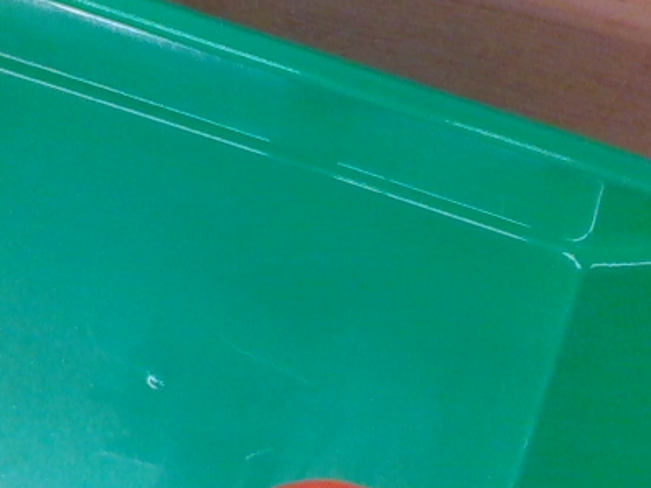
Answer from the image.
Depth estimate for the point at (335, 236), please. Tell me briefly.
The camera sees the point at (335, 236) at a depth of 469 mm.

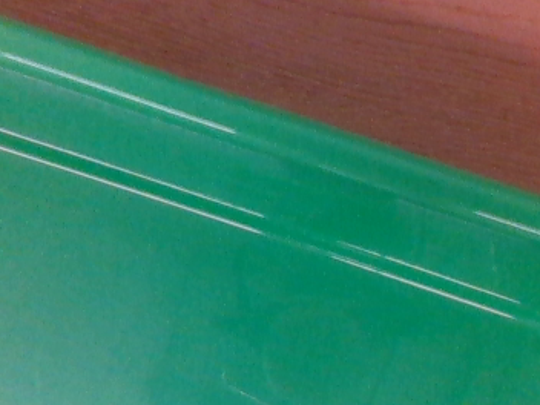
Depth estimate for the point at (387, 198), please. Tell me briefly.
The camera sees the point at (387, 198) at a depth of 257 mm.

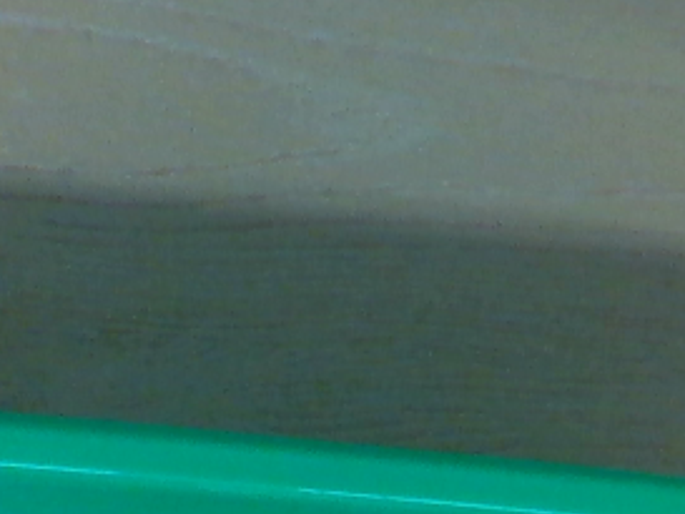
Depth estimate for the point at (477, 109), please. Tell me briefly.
The camera sees the point at (477, 109) at a depth of 458 mm.

